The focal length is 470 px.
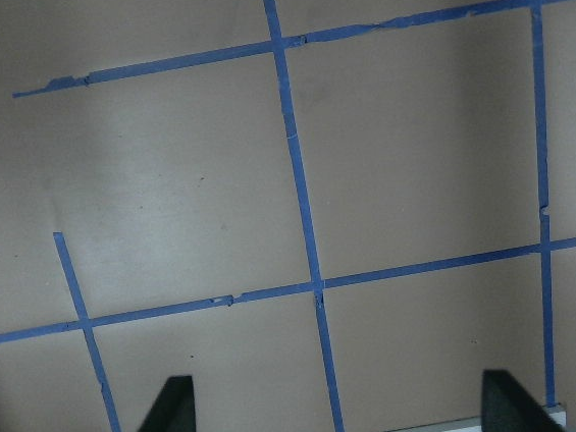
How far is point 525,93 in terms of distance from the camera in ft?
1.448

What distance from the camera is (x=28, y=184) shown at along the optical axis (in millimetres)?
466

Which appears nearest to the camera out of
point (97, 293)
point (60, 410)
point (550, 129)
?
point (550, 129)

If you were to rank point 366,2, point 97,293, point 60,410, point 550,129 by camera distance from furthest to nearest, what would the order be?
point 60,410 > point 97,293 > point 550,129 > point 366,2

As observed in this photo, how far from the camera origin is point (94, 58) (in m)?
0.436

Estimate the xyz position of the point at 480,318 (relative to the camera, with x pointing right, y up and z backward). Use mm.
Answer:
(205, -109, -501)

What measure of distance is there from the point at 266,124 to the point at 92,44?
0.172 meters

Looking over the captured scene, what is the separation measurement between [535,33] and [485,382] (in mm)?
398

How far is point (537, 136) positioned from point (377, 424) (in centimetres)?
35.3

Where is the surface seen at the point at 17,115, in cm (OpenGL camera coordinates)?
(-25.3, 9.4, -44.9)

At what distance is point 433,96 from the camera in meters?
0.443

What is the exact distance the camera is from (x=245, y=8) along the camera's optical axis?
42.4 centimetres

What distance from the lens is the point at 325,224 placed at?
475 millimetres

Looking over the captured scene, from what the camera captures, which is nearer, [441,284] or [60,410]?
[441,284]

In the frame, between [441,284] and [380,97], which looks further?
[441,284]

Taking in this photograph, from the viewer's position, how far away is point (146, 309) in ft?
1.637

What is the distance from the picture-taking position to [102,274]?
0.489m

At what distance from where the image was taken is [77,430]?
537mm

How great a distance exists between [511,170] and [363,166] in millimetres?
146

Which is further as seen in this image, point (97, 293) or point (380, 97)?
point (97, 293)

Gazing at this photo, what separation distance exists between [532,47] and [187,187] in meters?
0.351

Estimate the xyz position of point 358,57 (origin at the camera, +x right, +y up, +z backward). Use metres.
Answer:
(0.065, 0.146, -0.434)

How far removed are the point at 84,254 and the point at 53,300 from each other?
0.204ft
